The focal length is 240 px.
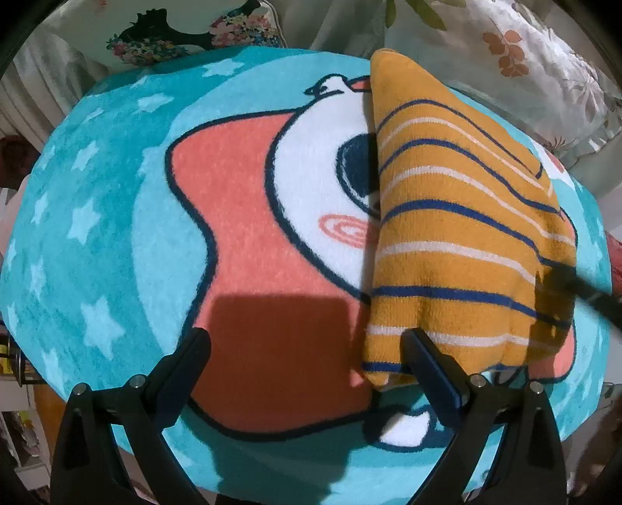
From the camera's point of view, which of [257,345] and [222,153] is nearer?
[257,345]

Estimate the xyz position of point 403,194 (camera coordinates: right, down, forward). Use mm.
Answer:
(52, -37, 121)

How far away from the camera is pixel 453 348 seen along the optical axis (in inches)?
3.60

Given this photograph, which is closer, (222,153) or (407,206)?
(407,206)

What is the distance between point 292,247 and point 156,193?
12.9 centimetres

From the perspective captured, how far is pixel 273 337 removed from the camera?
0.474 feet

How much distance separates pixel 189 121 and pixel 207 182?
9.4cm

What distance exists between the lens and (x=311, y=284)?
0.508 feet

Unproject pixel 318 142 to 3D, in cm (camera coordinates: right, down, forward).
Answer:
(0.8, -10.1, 18.6)

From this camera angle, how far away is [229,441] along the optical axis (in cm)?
12.2

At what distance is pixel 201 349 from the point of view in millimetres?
95

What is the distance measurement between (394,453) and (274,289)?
0.151 m

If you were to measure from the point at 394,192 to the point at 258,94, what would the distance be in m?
0.189

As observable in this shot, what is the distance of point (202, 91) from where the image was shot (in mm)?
208

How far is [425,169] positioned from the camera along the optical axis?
0.378ft

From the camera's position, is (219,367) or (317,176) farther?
(317,176)

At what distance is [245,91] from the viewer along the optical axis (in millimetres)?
207
